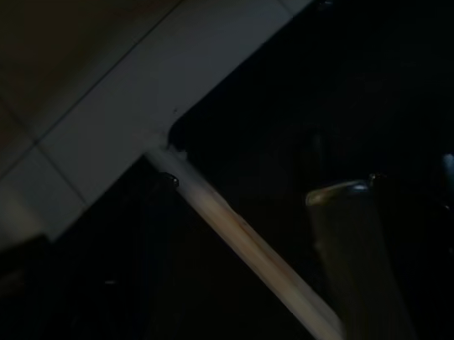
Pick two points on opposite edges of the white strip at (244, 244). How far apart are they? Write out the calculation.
Physical size ≈ 5.9 cm
Opposite edges: (236, 253), (257, 233)
Size in the image = √((257 − 236)² + (253 − 233)²) = 29 px
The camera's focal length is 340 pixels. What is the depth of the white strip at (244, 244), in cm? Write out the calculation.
Distance from the camera = focal length × physical size / size in the image = 340 × 5.9 / 29 = 69.2 cm
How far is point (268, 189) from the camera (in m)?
0.703
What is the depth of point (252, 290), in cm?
70.9
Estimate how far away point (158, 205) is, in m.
0.096
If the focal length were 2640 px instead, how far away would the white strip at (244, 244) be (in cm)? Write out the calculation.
Distance from the camera = focal length × physical size / size in the image = 2640 × 5.9 / 29 = 537.1 cm
